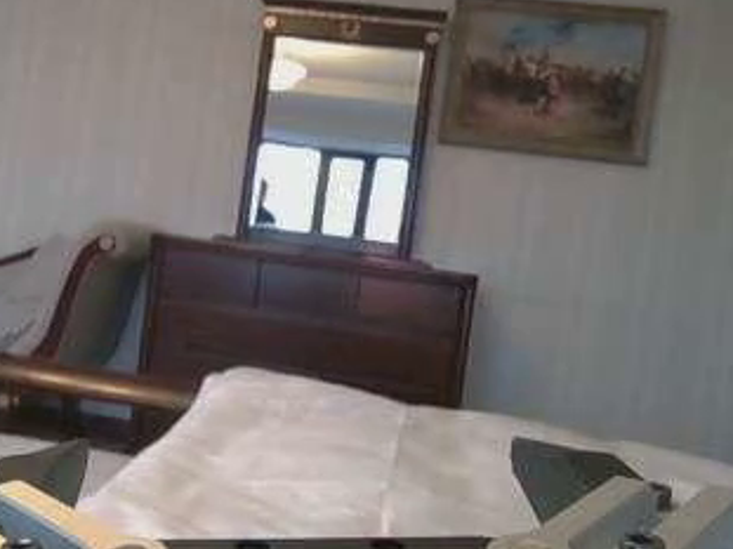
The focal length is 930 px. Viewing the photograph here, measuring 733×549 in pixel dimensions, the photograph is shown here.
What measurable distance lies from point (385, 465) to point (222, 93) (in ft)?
9.257

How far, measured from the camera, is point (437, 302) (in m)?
3.243

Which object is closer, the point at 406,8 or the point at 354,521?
the point at 354,521

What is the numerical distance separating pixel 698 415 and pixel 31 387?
269.2 centimetres

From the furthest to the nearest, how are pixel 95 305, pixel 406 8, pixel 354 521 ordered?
1. pixel 406 8
2. pixel 95 305
3. pixel 354 521

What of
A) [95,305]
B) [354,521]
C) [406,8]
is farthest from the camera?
[406,8]

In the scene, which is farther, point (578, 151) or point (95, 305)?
point (578, 151)

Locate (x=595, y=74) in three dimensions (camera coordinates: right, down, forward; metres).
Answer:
(0.867, -0.774, 3.677)

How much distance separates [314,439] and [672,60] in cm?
293.2

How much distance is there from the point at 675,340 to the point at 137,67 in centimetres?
235.6

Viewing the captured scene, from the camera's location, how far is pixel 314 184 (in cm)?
368.3

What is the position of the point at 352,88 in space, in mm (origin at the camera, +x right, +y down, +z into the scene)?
(-61, -737, 3670)

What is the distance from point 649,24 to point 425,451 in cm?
286.5

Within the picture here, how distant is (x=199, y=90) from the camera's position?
12.134ft

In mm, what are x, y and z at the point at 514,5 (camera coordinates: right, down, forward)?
(569, -1048, 3675)

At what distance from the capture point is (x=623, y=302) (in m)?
3.687

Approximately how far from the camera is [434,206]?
3.695 metres

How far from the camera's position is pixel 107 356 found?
3530 mm

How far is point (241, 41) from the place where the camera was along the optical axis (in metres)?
3.693

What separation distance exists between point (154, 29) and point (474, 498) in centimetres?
308.7

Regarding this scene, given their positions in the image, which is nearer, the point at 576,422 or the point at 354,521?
the point at 354,521

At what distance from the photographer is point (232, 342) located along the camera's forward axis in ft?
10.697

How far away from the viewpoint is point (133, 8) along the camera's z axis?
3696 millimetres
